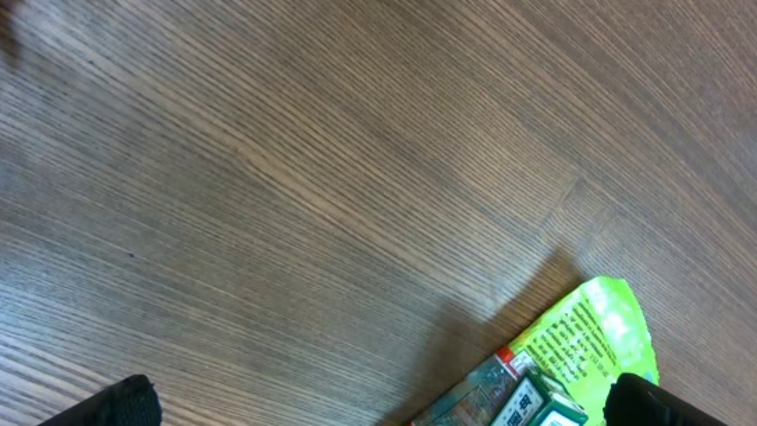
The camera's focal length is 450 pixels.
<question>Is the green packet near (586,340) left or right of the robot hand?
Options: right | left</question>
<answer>right</answer>
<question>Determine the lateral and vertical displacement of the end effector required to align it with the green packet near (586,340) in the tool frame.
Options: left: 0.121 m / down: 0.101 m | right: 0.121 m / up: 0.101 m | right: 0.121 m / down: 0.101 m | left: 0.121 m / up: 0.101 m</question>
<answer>right: 0.121 m / down: 0.101 m</answer>
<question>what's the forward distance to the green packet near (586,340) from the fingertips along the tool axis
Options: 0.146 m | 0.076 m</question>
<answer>0.146 m</answer>
